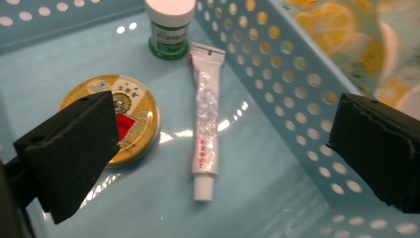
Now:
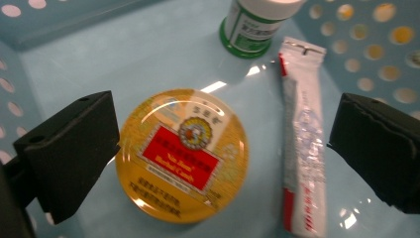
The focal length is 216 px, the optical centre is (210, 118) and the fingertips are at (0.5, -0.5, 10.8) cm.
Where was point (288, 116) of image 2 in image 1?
[195, 95]
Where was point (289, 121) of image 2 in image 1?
[195, 99]
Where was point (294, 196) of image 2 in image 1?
[194, 146]
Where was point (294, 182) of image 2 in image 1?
[194, 137]
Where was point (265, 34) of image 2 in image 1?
[174, 39]
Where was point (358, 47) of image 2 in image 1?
[239, 46]
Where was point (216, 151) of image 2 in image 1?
[133, 115]
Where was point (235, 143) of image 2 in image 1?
[147, 109]
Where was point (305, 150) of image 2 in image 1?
[203, 115]
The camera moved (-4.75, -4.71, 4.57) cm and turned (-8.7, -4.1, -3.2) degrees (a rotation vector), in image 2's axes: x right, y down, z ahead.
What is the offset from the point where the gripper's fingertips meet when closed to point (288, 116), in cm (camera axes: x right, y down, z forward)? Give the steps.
Match in image 1: (195, 95)
Lens distortion: small
With the camera's turn undone = (195, 95) rotated by (8.7, 4.1, 3.2) degrees = (213, 61)
Shift in x = 213 - 288 = -75 px
Pixels from centre = 213 - 210 = 3 px
Depth = (focal length * move right - pixels from centre * move ahead) / shift = (216 * (-4.75) - 3 * 4.57) / (-75) = (-1026 - 13.71) / (-75) = -1039.71 / (-75) = 13.9 cm
Right of the camera = (x - centre x) * depth / focal length = (288 - 210) * 13.9 / 216 = 5.0 cm
Down from the camera = (y - centre y) * depth / focal length = (116 - 118) * 13.9 / 216 = -0.1 cm
From the fingertips = (right, down, depth) - fingertips = (5.0, -0.1, 13.9) - (0.5, -0.5, 10.8) = (4.5, 0.4, 3.1) cm
Between the fingers? no
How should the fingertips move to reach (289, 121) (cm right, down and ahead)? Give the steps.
Match in image 1: (195, 99)
Lens distortion: small
With the camera's turn undone = (195, 99) rotated by (8.7, 4.1, 3.2) degrees = (212, 65)
Shift in x = 212 - 289 = -77 px
Pixels from centre = 212 - 210 = 2 px
Depth = (focal length * move right - pixels from centre * move ahead) / shift = (216 * (-4.75) - 2 * 4.57) / (-77) = (-1026 - 9.14) / (-77) = -1035.14 / (-77) = 13.4 cm
Right of the camera = (x - centre x) * depth / focal length = (289 - 210) * 13.4 / 216 = 4.9 cm
Down from the camera = (y - centre y) * depth / focal length = (121 - 118) * 13.4 / 216 = 0.2 cm
From the fingertips = (right, down, depth) - fingertips = (4.9, 0.2, 13.4) - (0.5, -0.5, 10.8) = (4.4, 0.7, 2.6) cm
Between the fingers? no
